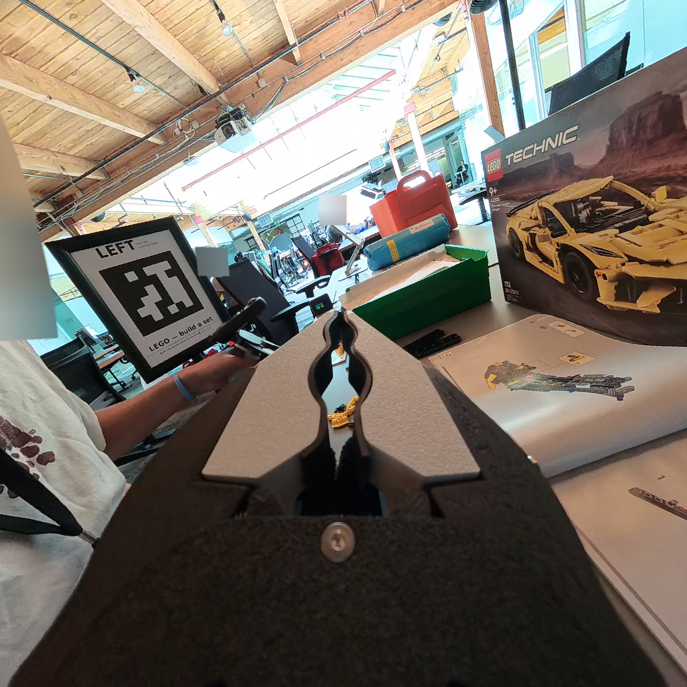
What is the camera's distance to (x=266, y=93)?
435.6 cm

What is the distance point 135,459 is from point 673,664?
7.253 feet

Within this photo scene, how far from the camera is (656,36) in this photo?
3.184 metres

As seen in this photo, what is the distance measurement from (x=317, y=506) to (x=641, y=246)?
1.378 feet

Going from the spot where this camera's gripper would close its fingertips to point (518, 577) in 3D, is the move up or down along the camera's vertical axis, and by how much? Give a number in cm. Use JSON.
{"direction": "down", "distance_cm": 5.2}

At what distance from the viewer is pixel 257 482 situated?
0.063 meters

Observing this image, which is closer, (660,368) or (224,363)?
(660,368)

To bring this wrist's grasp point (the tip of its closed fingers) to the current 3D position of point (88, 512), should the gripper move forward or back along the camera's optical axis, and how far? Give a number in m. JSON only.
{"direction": "forward", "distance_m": 0.140}

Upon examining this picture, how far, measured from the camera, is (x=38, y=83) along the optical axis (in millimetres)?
2884

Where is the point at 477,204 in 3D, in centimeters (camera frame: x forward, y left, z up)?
(491.4, -227.9, 237.0)

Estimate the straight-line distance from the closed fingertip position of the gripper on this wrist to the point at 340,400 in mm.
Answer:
352

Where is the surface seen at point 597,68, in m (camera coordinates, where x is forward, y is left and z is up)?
(1.002, -0.882, 0.954)

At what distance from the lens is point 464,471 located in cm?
6.5

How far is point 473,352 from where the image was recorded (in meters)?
0.449

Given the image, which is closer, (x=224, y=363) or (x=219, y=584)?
(x=219, y=584)

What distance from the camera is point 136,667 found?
0.123 feet

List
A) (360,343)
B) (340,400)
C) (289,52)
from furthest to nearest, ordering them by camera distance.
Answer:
(289,52) > (340,400) > (360,343)

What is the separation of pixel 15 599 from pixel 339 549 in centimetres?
34.2

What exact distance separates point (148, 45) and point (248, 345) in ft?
15.322

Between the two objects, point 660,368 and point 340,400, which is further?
point 340,400

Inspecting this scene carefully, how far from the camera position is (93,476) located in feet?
1.034

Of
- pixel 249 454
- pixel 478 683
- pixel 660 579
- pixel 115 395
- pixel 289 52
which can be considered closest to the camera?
pixel 478 683

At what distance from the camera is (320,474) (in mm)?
329

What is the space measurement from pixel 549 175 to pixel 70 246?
79.5 cm

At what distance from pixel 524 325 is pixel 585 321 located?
79mm

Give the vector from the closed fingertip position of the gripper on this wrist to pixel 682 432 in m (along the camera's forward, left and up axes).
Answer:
(0.076, -0.269, -0.086)

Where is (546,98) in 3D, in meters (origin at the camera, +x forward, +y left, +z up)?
(4.459, -3.136, 3.794)
